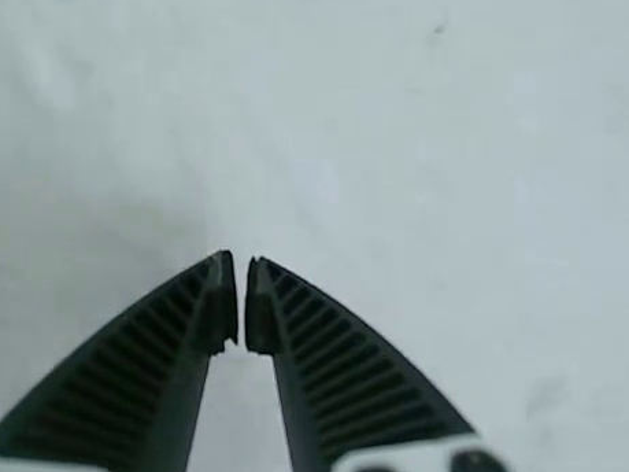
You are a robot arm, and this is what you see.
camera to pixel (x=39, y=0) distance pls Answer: 13.2cm.
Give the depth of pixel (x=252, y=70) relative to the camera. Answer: 14.5cm.
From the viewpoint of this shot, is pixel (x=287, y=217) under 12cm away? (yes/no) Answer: No.
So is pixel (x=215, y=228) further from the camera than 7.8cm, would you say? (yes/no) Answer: Yes.
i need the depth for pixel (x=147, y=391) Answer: 9.6cm.
